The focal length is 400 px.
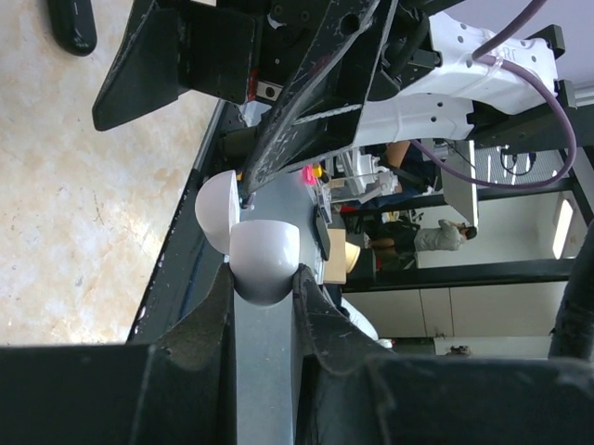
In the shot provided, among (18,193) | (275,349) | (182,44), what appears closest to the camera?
(182,44)

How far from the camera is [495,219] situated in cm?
444.7

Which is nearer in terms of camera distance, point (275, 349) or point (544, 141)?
point (544, 141)

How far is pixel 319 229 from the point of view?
105.8 centimetres

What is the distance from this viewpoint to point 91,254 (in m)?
0.342

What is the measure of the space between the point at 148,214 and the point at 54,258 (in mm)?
130

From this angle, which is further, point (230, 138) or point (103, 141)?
point (230, 138)

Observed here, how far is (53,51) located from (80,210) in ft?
0.450

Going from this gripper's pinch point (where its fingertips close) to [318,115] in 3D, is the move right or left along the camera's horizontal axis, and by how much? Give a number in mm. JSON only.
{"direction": "right", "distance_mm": 20}

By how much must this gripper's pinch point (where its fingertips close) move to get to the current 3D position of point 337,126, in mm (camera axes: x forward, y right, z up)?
(62, 31, 69)

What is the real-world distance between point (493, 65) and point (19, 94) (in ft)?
1.325

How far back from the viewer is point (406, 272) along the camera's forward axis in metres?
4.411

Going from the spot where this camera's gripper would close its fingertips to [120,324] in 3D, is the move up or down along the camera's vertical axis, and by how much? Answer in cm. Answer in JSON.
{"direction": "down", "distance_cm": 7.8}

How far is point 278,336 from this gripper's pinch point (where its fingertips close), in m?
0.609

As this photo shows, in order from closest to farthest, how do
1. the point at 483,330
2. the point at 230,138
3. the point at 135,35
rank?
1. the point at 135,35
2. the point at 230,138
3. the point at 483,330

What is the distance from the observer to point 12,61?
28.6 centimetres

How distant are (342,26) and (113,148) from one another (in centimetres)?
29.2

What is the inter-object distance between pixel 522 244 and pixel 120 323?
15.460 ft

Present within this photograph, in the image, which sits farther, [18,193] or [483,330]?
[483,330]

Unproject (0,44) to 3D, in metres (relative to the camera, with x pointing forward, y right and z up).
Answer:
(0.279, -0.220, 0.133)

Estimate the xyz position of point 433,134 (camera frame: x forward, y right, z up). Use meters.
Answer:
(0.503, 0.166, 0.108)

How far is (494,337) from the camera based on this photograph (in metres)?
4.359

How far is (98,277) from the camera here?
1.139 feet

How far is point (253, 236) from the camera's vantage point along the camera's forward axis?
12.9cm

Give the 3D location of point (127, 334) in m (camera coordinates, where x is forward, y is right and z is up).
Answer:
(0.374, -0.163, -0.108)

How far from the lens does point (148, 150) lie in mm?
434

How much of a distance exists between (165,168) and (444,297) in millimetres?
4311
